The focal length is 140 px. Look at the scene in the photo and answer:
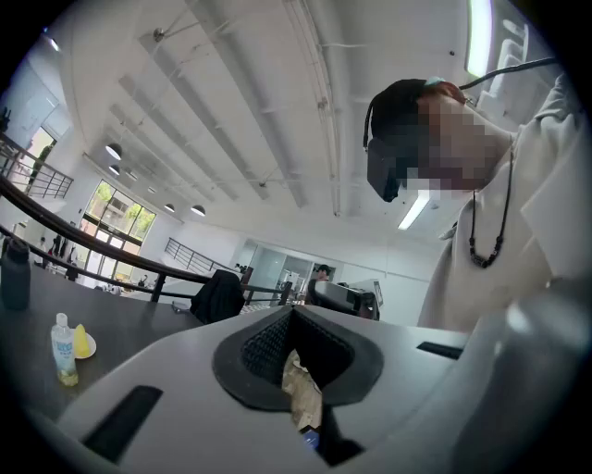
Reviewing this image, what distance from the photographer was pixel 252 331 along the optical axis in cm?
6.7

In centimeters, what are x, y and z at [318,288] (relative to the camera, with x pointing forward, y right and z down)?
(19.5, 3.3, 7.4)

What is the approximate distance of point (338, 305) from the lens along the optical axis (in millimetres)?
193

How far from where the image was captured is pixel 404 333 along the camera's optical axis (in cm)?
5.5

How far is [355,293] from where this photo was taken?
22.2 cm

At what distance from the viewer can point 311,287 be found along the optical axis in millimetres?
200

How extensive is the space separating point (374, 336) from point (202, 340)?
3.46 inches

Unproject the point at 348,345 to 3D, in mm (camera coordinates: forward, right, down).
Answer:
(56, 25, 53)

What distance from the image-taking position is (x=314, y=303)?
20.0cm

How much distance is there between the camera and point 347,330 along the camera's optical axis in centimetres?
6.6

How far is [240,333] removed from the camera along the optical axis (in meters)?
0.064

